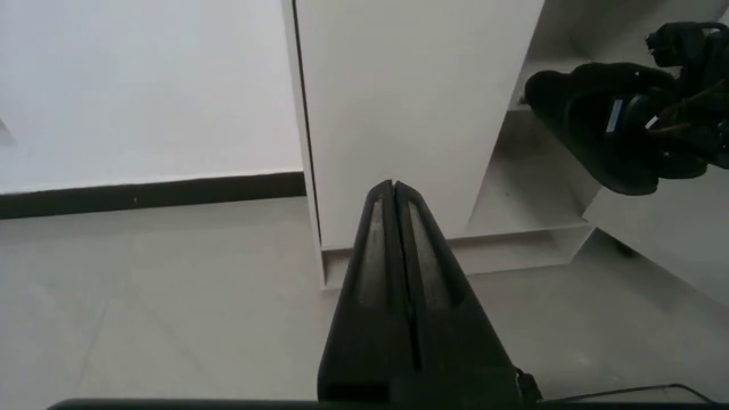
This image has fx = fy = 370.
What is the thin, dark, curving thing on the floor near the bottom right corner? It looks like a cable
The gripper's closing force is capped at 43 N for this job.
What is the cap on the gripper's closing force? The closing force is capped at 43 N.
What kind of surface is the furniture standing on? It stands on a smooth, light grey floor.
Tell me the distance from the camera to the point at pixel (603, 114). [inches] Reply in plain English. The depth is 14 inches.
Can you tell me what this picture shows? A dark gripper points toward a white cabinet with open shelves standing on a pale floor, with a black object at the upper right.
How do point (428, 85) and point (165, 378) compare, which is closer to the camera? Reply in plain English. That would be point (428, 85).
